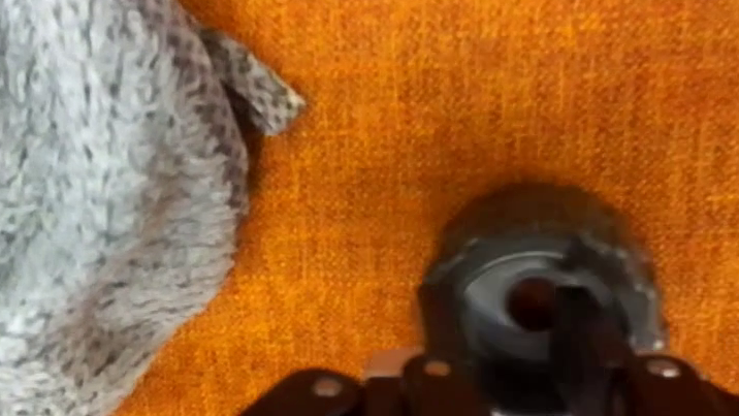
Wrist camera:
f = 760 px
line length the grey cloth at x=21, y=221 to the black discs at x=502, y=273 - 11.1cm
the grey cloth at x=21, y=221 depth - 17.3cm
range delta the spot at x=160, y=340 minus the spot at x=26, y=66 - 4.6cm
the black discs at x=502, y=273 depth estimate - 17.4cm
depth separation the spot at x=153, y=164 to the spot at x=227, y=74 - 3.2cm
